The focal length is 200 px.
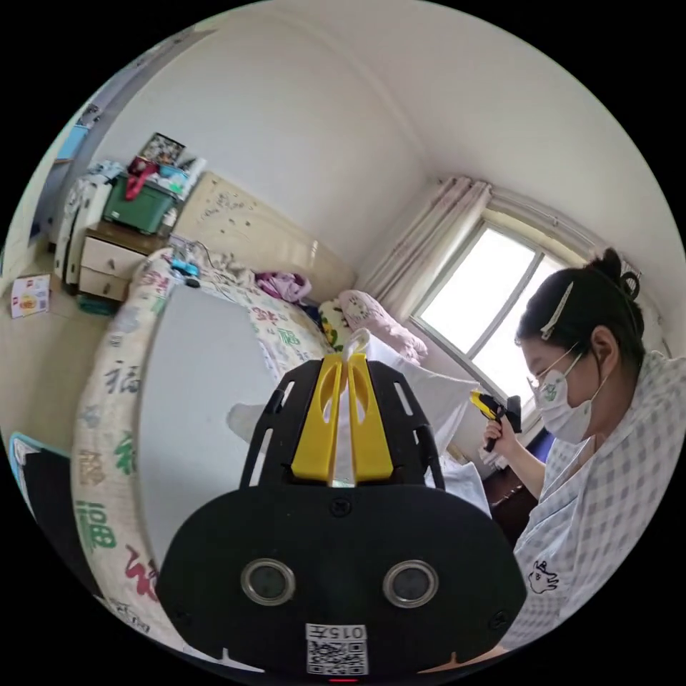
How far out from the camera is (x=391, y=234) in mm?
2015

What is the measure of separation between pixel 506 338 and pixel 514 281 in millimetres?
572

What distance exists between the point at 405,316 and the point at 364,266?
821mm

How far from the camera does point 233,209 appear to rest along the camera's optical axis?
3.742 ft

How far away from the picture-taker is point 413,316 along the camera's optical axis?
188.6 cm

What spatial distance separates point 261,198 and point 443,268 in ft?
5.920

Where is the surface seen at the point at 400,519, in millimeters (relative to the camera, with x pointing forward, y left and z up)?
(41, -15, -46)

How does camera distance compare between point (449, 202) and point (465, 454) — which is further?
point (449, 202)

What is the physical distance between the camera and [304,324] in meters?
1.409

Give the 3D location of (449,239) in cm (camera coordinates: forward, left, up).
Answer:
(156.1, -98.1, 102.6)

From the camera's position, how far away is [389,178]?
1.605 m

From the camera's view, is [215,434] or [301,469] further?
[215,434]

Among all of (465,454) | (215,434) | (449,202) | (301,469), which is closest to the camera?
(301,469)

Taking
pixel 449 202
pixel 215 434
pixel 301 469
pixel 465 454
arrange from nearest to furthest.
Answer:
pixel 301 469
pixel 215 434
pixel 465 454
pixel 449 202

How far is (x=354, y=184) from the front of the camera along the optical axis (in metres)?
1.512

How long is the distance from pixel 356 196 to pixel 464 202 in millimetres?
1097

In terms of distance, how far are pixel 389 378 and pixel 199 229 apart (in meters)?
1.695

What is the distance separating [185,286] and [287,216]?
3.617 feet

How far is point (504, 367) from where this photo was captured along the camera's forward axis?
1.362 metres

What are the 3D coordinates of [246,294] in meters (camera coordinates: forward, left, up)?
(1.168, 0.634, 0.351)

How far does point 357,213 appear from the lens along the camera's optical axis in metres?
1.742

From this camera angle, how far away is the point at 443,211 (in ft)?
5.274
